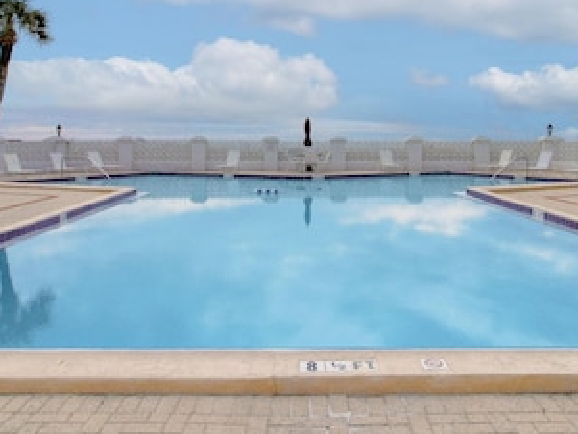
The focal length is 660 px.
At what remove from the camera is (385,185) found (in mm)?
19796

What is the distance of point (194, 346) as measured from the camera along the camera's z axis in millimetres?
5917

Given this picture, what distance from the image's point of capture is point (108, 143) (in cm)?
2442

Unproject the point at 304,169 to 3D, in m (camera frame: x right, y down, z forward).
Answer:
(0.56, -1.71, 23.36)

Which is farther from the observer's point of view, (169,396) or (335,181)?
(335,181)

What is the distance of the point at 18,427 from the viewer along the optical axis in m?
3.39

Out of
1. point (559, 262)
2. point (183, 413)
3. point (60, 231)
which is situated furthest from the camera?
point (60, 231)

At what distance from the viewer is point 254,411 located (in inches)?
138

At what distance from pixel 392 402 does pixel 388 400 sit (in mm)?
31

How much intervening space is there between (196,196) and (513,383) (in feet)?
44.7

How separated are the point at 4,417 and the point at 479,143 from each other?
75.4ft

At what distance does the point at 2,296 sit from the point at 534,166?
2077 cm

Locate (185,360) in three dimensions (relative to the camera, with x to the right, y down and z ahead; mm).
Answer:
(-622, 851, 4085)

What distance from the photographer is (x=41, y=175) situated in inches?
852

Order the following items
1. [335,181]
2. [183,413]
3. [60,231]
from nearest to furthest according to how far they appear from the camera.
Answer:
[183,413] → [60,231] → [335,181]

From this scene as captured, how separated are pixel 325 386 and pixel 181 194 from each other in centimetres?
1393

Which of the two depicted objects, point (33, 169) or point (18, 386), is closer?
point (18, 386)

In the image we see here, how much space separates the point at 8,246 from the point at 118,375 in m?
6.47

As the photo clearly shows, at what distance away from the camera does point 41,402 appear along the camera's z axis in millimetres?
3671

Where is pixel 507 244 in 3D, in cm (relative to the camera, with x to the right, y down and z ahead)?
(339, 41, 1019)

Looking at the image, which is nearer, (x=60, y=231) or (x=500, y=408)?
(x=500, y=408)

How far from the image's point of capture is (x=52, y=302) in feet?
23.6

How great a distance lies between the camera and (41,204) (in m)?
13.1
